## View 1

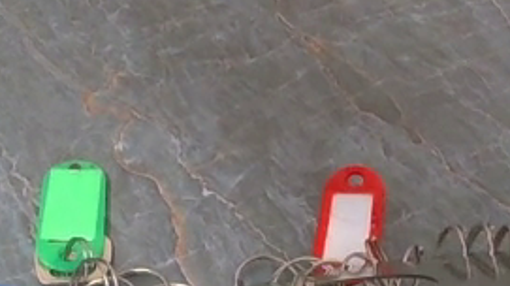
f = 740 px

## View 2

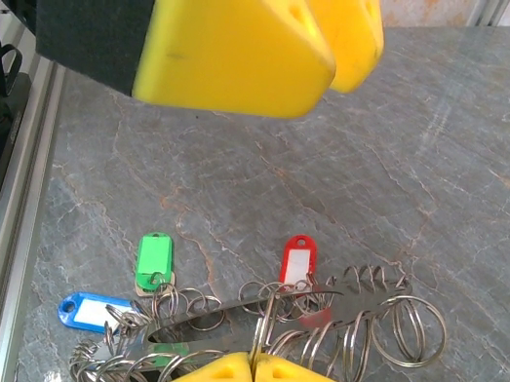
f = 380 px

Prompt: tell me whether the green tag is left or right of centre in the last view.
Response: left

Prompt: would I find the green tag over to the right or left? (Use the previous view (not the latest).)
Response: left

